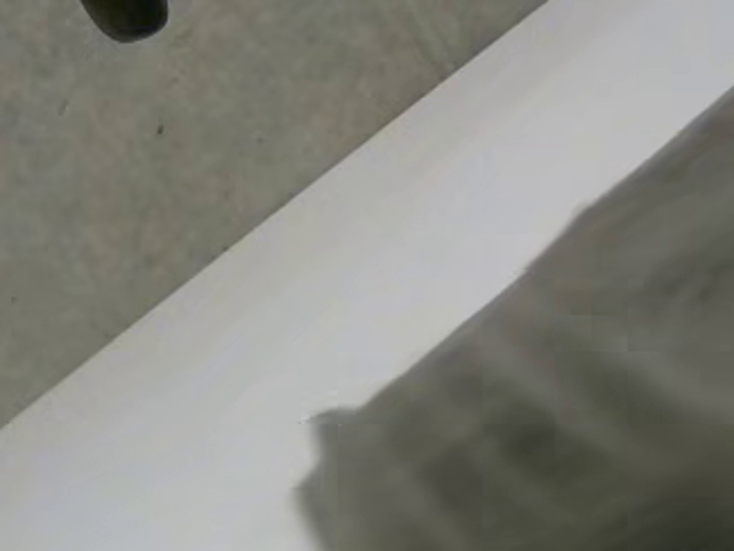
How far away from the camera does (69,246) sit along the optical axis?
2.206ft

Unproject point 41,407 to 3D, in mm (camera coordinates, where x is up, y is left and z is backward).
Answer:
(-94, 229, -672)

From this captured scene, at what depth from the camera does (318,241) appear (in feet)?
1.972

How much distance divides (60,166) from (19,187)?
0.030m

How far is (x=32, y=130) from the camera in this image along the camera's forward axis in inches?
25.48

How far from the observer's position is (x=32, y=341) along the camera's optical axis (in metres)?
0.682

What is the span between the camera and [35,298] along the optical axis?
2.215 feet

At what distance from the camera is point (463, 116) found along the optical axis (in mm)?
613

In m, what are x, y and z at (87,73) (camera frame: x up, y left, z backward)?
(0.142, 0.193, -0.647)

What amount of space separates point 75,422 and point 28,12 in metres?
0.277

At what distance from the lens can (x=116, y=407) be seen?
587 mm

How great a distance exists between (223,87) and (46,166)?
135 millimetres

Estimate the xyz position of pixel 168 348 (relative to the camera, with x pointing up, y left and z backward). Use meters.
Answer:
(-0.048, 0.129, -0.614)

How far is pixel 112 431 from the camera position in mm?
559

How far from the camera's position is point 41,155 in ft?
2.140
